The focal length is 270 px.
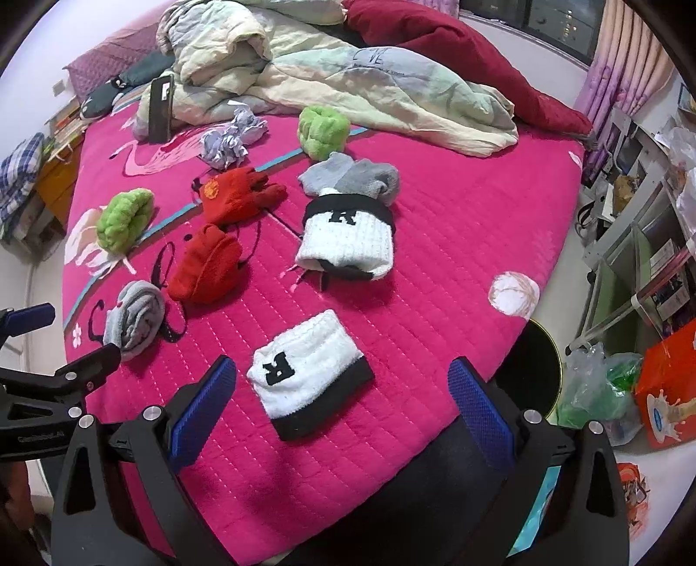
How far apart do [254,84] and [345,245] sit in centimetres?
46.5

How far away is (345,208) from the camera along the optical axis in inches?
8.21

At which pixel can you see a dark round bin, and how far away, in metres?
[533, 375], 0.491 metres

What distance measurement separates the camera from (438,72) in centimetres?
28.8

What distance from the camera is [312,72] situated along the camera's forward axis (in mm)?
352

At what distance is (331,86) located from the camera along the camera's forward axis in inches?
14.33

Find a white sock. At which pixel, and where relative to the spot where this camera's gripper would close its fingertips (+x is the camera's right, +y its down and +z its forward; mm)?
(309,370), offset (-22, 15, 28)

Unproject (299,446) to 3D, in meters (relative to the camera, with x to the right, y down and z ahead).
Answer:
(-0.030, 0.111, 0.160)

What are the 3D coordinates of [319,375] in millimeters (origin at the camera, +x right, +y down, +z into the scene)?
(-14, 55, 157)

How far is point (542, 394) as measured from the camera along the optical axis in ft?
1.405

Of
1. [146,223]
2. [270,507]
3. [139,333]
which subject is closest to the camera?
[270,507]

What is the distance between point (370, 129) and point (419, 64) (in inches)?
5.56

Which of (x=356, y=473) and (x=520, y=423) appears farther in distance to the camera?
(x=356, y=473)

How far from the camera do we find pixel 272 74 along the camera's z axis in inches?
14.56

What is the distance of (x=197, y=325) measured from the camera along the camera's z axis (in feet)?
0.643

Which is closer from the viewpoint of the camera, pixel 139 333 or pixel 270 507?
pixel 270 507

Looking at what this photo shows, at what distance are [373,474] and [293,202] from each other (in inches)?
10.37

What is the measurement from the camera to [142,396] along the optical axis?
0.539 ft

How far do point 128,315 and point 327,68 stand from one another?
0.457 m
